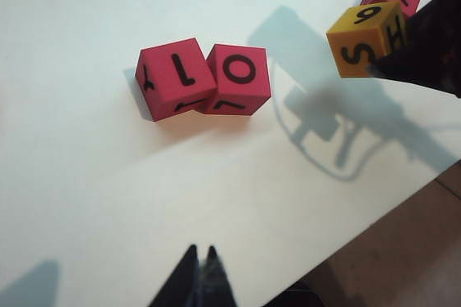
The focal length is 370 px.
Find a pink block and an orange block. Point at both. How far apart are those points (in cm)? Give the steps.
Pink block: pixel (175, 78), depth ≈ 30.2 cm
Orange block: pixel (369, 31), depth ≈ 31.0 cm
Difference across the image ≈ 16.6 cm
Depth difference = 31.0 - 30.2 = 0.8 cm
Distance = sqrt(difference across the image^2 + depth difference^2) = sqrt(16.6^2 + 0.8^2) = 16.6 cm
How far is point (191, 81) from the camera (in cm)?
30.8
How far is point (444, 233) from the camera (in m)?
1.324
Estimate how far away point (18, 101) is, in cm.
31.1
